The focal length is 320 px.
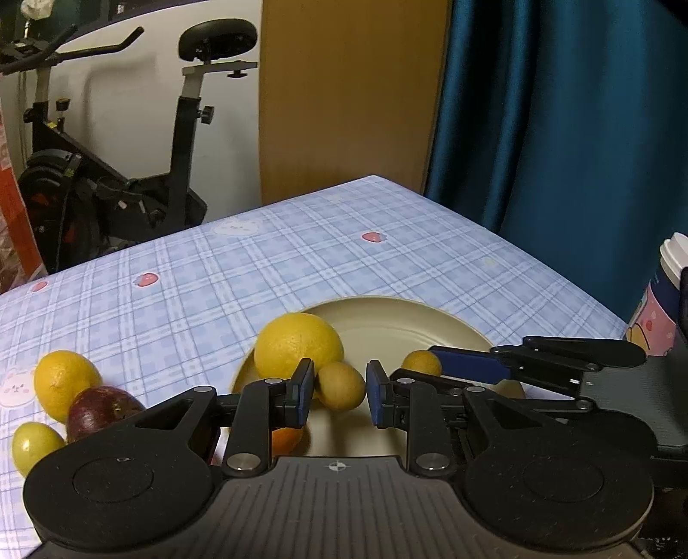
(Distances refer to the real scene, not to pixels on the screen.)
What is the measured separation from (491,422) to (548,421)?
16 millimetres

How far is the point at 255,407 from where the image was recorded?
8.7cm

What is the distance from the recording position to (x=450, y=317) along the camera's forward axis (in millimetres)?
243

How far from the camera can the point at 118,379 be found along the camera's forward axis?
0.674ft

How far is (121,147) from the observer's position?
95.3 centimetres

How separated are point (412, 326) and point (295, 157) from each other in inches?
16.31

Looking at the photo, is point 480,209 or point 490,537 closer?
point 490,537

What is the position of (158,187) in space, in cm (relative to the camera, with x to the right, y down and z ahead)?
(-55.7, -31.9, 85.3)

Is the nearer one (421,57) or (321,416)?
(321,416)

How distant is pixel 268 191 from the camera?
0.58m

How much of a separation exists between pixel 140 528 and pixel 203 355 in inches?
8.43

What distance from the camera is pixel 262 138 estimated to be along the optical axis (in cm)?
50.8

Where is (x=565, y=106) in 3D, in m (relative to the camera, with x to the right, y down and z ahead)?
(0.300, -0.241, 0.292)

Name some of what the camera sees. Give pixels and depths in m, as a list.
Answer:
- lemon [298, 346]: 0.174 m
- plate [387, 314]: 0.255 m

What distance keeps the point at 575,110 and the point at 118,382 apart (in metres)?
0.58

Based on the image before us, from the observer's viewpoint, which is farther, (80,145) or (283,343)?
(80,145)

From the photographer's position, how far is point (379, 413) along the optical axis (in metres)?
0.11

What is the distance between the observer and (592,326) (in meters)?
0.28
